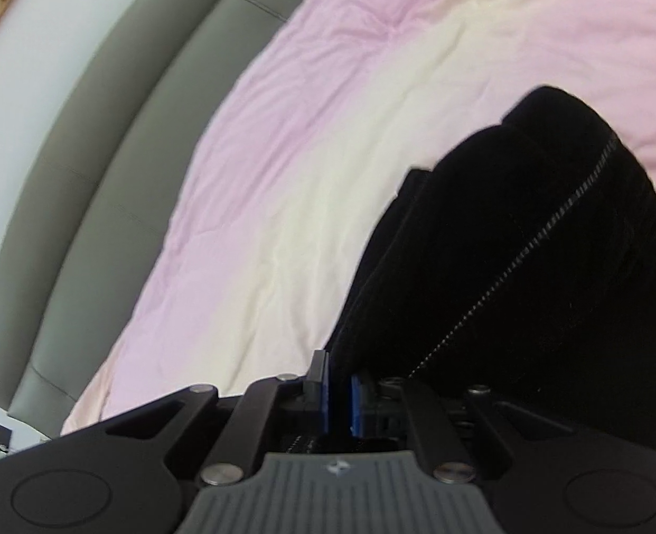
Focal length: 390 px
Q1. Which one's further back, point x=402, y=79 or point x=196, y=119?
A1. point x=196, y=119

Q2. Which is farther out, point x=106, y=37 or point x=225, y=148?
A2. point x=106, y=37

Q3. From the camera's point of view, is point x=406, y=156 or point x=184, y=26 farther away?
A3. point x=184, y=26

